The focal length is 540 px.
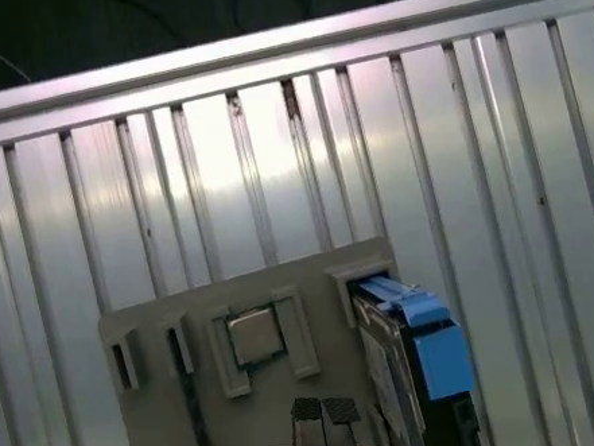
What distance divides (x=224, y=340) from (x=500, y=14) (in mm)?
304

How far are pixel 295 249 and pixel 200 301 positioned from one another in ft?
0.24

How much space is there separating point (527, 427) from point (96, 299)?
0.32m

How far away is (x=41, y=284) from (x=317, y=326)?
0.20 m

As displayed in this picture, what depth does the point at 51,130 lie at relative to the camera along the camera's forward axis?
0.37 m

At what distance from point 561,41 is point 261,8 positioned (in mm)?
945

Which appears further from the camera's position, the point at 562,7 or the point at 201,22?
the point at 201,22

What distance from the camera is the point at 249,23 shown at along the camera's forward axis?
1221 mm

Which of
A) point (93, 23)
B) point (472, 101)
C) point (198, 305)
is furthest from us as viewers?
point (93, 23)

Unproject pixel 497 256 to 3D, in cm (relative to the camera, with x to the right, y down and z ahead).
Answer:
(14.5, 2.4, 38.7)

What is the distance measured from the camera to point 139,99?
0.37m

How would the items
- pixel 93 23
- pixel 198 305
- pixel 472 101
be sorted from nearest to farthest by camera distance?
1. pixel 198 305
2. pixel 472 101
3. pixel 93 23

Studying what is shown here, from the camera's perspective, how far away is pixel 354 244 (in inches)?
14.63

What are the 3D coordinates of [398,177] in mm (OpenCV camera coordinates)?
(72, -33, 382)

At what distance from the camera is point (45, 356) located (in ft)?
1.20

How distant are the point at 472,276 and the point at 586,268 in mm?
85

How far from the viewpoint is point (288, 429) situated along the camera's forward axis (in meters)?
0.36

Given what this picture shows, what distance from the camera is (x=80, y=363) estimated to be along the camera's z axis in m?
0.37

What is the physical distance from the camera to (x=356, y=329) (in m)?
0.37

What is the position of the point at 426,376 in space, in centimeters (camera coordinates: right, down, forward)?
(5.2, 6.2, 21.7)

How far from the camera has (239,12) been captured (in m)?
1.22

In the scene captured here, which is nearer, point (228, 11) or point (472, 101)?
point (472, 101)

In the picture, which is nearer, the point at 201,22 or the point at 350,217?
the point at 350,217
